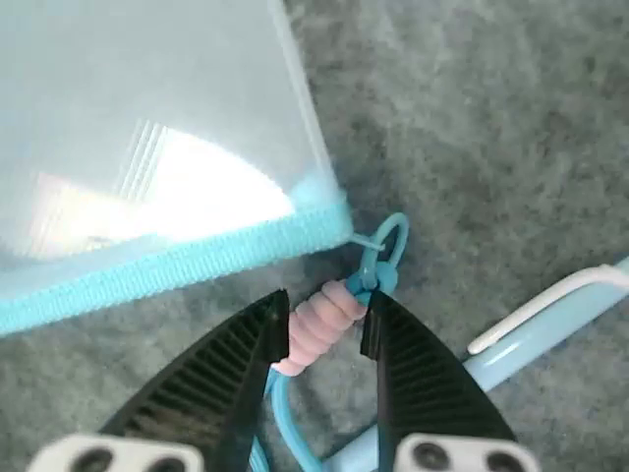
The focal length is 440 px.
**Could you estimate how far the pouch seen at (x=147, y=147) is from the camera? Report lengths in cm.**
12.5

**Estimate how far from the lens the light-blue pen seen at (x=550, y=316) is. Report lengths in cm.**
13.0

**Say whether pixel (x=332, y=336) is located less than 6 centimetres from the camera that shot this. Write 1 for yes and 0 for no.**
0

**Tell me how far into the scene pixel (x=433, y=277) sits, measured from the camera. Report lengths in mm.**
134

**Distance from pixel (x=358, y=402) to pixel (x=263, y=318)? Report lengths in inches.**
2.1

